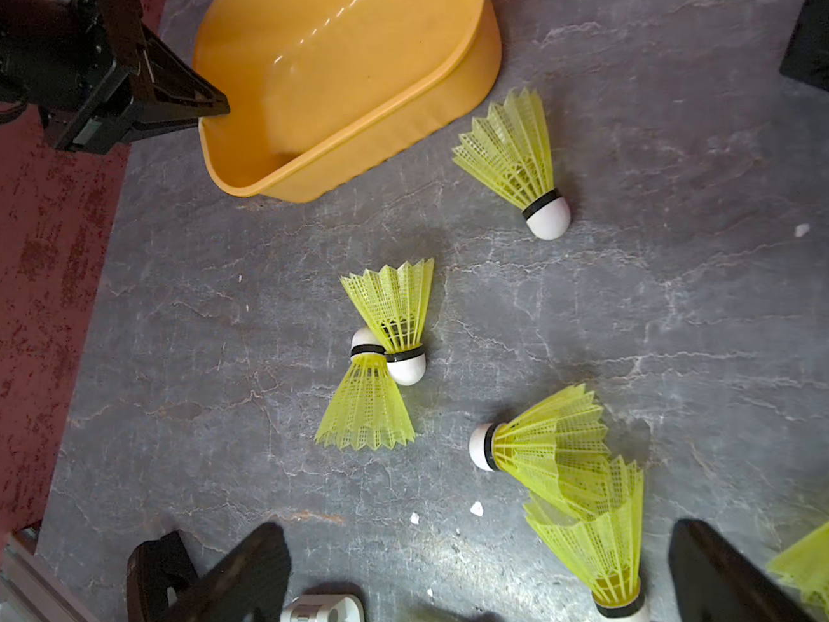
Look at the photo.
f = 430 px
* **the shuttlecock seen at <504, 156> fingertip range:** 22.0 cm
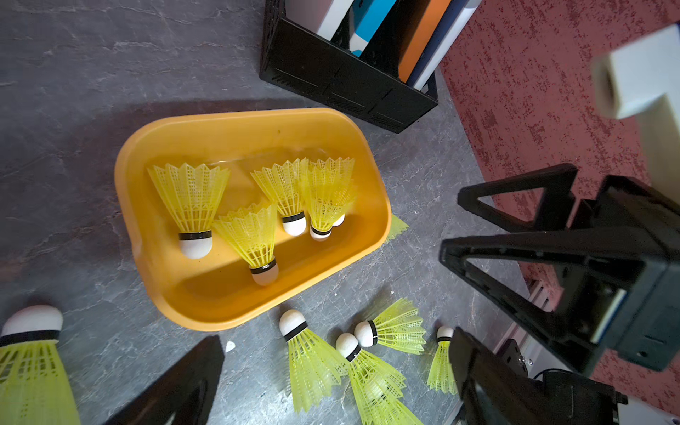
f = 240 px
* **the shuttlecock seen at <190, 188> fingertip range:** 17.6 cm
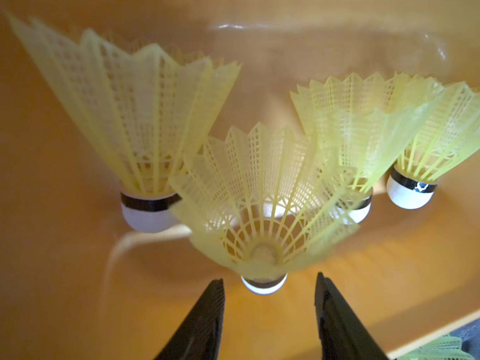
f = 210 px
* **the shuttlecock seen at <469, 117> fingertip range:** 12.1 cm
